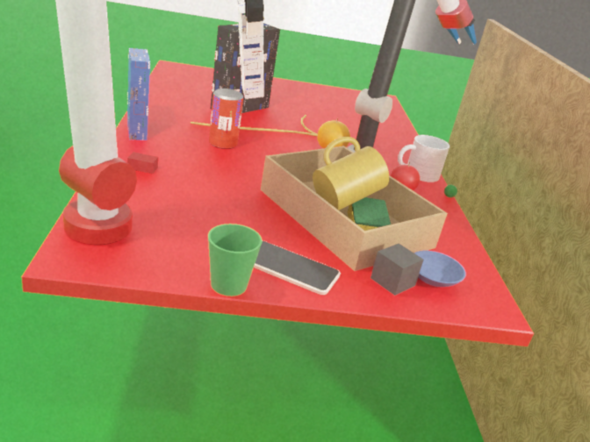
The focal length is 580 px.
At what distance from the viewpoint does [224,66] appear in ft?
4.739

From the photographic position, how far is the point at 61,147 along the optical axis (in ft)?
8.293

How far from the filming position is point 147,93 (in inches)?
48.54

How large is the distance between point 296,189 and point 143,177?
307 mm

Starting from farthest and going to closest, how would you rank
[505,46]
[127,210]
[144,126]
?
[505,46], [144,126], [127,210]

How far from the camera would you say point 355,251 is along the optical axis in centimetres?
96.4

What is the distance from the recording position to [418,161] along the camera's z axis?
1.333 meters

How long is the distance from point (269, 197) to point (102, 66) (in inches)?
17.60

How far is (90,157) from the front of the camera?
857 mm

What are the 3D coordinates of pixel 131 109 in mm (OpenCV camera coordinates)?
(-350, -239, 1241)

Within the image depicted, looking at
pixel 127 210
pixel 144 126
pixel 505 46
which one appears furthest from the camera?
pixel 505 46

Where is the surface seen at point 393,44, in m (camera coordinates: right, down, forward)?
(0.207, -0.371, 1.225)

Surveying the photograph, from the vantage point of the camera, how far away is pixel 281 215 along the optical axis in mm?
1097

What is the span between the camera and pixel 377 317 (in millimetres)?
881

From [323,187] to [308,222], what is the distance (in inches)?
2.85

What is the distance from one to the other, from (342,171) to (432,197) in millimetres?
314

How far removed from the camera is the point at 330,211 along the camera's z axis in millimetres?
999

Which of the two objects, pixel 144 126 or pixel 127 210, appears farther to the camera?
pixel 144 126

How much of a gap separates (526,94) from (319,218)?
2.602 feet

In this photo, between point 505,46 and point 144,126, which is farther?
point 505,46

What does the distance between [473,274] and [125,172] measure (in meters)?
0.613

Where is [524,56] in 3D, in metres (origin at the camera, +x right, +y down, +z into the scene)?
(0.603, -0.432, 1.536)
